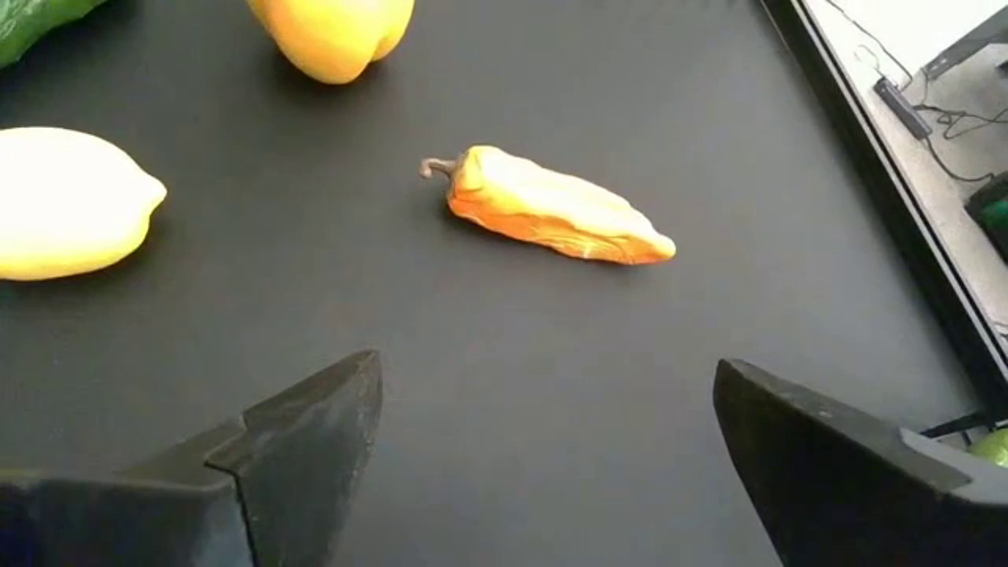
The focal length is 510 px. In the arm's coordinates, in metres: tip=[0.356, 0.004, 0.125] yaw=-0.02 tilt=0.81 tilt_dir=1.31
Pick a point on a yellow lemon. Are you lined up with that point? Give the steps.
Yellow lemon: pixel (82, 197)
Spot straight below the gripper: (460, 447)
Offset right in the picture ≈ -0.146 m
Offset up in the picture ≈ 0.074 m
Picture right, in the arm's axes = (cos(yaw), sin(yaw)) = (cos(-0.02), sin(-0.02)) = (1.000, -0.020)
Picture up, in the arm's axes = (-sin(yaw), cos(yaw)) = (0.020, 1.000)
Move = offset right × picture right + offset up × picture up = -0.146 × (1.000, -0.020) + 0.074 × (0.020, 1.000) = (-0.145, 0.077) m
Target = tip + move = (0.356, 0.004) + (-0.145, 0.077) = (0.211, 0.081) m
Length of the move = √((-0.145)² + 0.077²) = 0.164 m
Lined up (within 0.02 m)? 0.164 ≥ 0.02, so no
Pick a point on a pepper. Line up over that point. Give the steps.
Pepper: pixel (533, 203)
Spot straight below the gripper: (460, 447)
Offset right in the picture ≈ 0.027 m
Offset up in the picture ≈ 0.112 m
Picture right, in the arm's axes = (cos(yaw), sin(yaw)) = (cos(-0.02), sin(-0.02)) = (1.000, -0.020)
Picture up, in the arm's axes = (-sin(yaw), cos(yaw)) = (0.020, 1.000)
Move = offset right × picture right + offset up × picture up = 0.027 × (1.000, -0.020) + 0.112 × (0.020, 1.000) = (0.029, 0.111) m
Target = tip + move = (0.356, 0.004) + (0.029, 0.111) = (0.385, 0.115) m
Length of the move = √(0.029² + 0.111²) = 0.115 m
Lined up before moving (within 0.02 m)? 0.115 ≥ 0.02, so no
